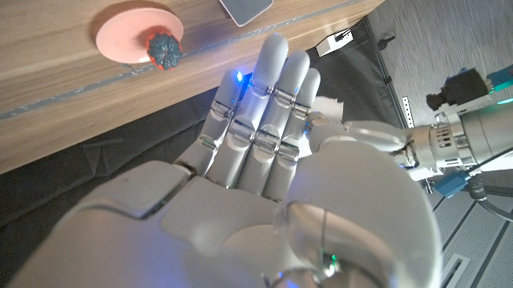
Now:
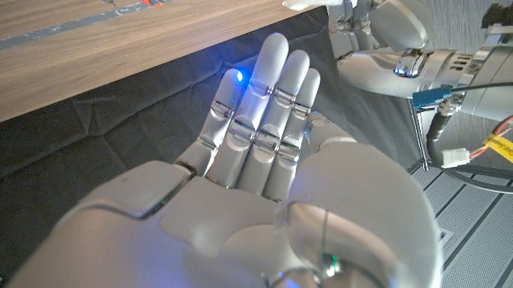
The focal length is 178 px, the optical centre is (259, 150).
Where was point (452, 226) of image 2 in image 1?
[467, 252]
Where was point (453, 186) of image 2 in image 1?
[461, 208]
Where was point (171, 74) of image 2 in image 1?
[176, 115]
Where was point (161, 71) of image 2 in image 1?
[167, 113]
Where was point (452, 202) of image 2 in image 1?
[463, 225]
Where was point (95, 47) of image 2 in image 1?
[110, 100]
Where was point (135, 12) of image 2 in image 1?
[148, 71]
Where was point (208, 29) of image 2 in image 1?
[211, 75]
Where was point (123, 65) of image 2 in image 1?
[133, 111]
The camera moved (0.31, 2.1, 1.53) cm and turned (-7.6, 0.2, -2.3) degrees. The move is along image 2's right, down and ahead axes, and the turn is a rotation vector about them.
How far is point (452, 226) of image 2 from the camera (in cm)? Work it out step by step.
Same point in image 1: (467, 252)
Lens distortion: small, but non-square pixels can throw off triangulation
Depth by eye ≈ 114.6 cm
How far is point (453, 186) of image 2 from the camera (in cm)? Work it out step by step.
Same point in image 1: (461, 208)
Lens distortion: small
With the camera's turn undone = (461, 208) rotated by (7.6, -0.2, 2.3) degrees = (450, 190)
Shift in y = 190 − 186 = 4 px, too small to triangulate
Depth by eye ≈ 138.5 cm
